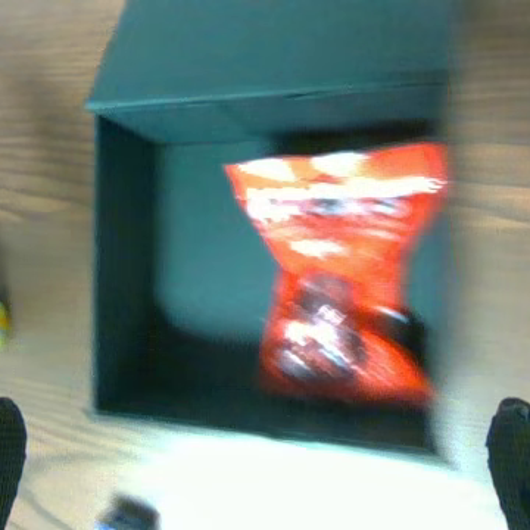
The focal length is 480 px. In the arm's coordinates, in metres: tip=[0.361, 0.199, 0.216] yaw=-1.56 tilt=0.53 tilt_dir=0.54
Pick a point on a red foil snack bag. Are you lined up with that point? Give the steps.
Red foil snack bag: at (342, 206)
Going straight down, the gripper lands at: (348, 332)
Gap right in the image ~ -0.002 m
Gap up in the image ~ 0.070 m
Image right, in the arm's axes = (cos(yaw), sin(yaw)) = (cos(-1.56), sin(-1.56)) = (0.011, -1.000)
Image up, in the arm's axes = (-sin(yaw), cos(yaw)) = (1.000, 0.011)
Move = gap right * image right + gap up * image up = -0.002 * (0.011, -1.000) + 0.070 * (1.000, 0.011) = (0.070, 0.003) m
Target = tip + move = (0.361, 0.199) + (0.070, 0.003) = (0.431, 0.202) m
Distance to move = sqrt(0.070**2 + 0.003**2) = 0.070 m
Lined up (within 0.02 m)? 0.070 >= 0.02, so no
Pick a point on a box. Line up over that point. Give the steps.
Box: at (240, 80)
Going straight down, the gripper lands at: (348, 332)
Gap right in the image ~ -0.053 m
Gap up in the image ~ 0.137 m
Image right, in the arm's axes = (cos(yaw), sin(yaw)) = (cos(-1.56), sin(-1.56)) = (0.011, -1.000)
Image up, in the arm's axes = (-sin(yaw), cos(yaw)) = (1.000, 0.011)
Move = gap right * image right + gap up * image up = -0.053 * (0.011, -1.000) + 0.137 * (1.000, 0.011) = (0.136, 0.055) m
Target = tip + move = (0.361, 0.199) + (0.136, 0.055) = (0.497, 0.254) m
Distance to move = sqrt(0.136**2 + 0.055**2) = 0.147 m
Lined up before the move (within 0.02 m)? 0.147 >= 0.02, so no
